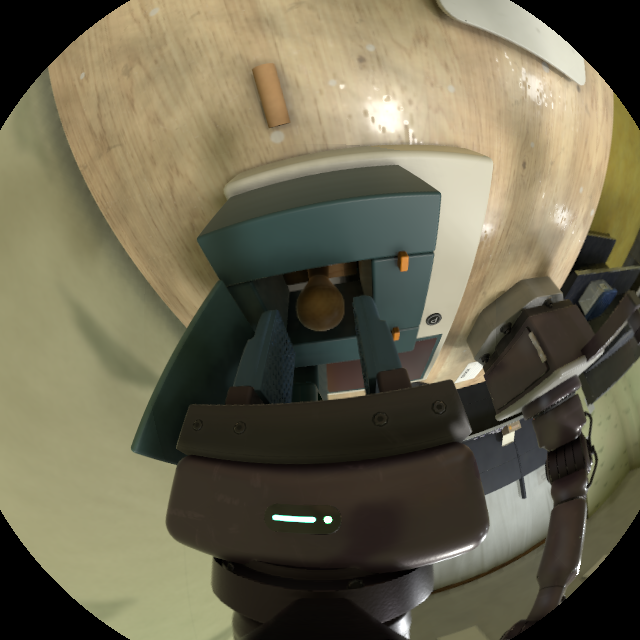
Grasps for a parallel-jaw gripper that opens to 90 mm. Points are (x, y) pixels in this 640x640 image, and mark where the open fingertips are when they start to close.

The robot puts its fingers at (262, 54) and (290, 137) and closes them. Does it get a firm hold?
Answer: Yes

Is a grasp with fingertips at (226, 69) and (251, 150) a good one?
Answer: No

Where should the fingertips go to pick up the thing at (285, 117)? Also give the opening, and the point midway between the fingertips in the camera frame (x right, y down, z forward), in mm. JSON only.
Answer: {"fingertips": [[248, 103], [297, 90]], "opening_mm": 41, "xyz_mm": [-37, -176, 111]}

